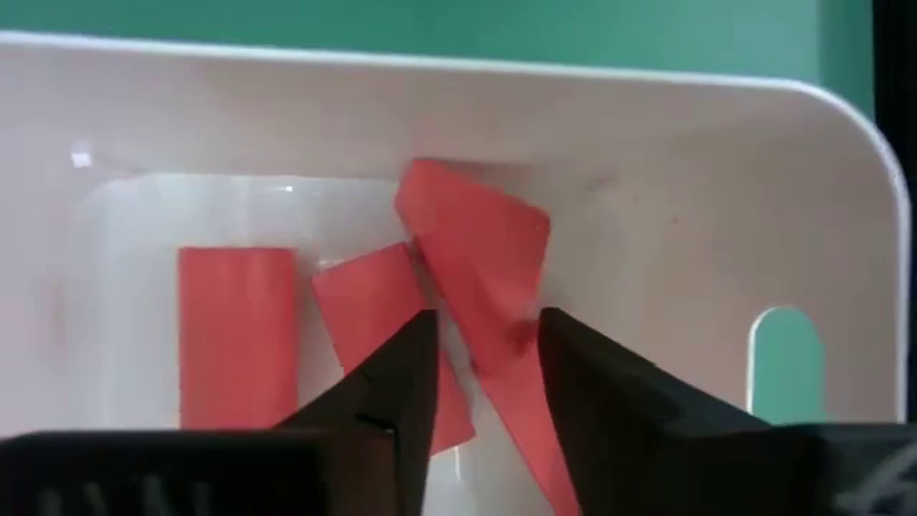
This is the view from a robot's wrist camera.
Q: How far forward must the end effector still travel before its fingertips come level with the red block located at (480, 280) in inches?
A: Roughly 0.7 in.
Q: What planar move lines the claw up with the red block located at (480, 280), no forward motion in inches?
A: Left: 0.1 in / up: 0.2 in.
